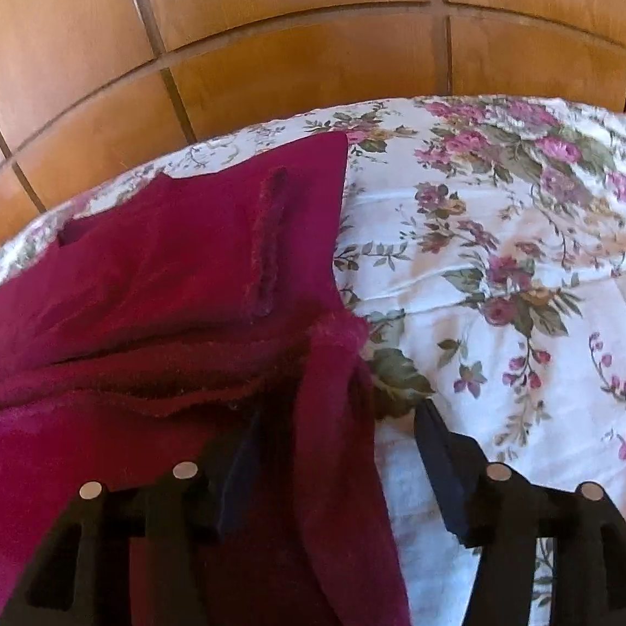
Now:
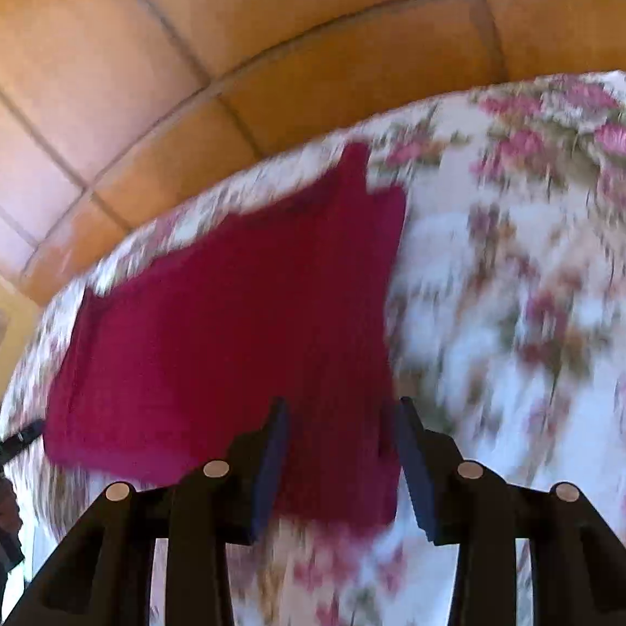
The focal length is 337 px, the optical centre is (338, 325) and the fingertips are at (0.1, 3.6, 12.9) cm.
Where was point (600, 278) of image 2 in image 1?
[554, 250]
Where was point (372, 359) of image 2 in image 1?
[328, 306]
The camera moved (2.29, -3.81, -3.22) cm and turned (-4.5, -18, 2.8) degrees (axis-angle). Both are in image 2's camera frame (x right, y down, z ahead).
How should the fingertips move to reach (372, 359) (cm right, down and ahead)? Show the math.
Same point in image 1: (328, 306)
Lens distortion: small
With the camera's turn undone = (328, 306) rotated by (4.5, 18, -2.8) degrees = (435, 276)
Disparity in y = 276 − 359 = -83 px
Pixels from centre = 276 − 325 = -49 px
Depth = (focal length × move down − pixels from centre × move ahead) ÷ disparity = (337 × (-3.81) − (-49) × (-3.22)) ÷ (-83) = (-1283.97 − 157.78) ÷ (-83) = -1441.75 ÷ (-83) = 17.4 cm
Right of the camera = (x − centre x) × depth ÷ focal length = (372 − 338) × 17.4 ÷ 337 = 1.8 cm
Down from the camera = (y − centre y) × depth ÷ focal length = (359 − 325) × 17.4 ÷ 337 = 1.8 cm
Offset = (right, down, depth) − fingertips = (1.8, 1.8, 17.4) − (0.1, 3.6, 12.9) = (1.7, -1.8, 4.5) cm
Is that point where the fingertips would close? no
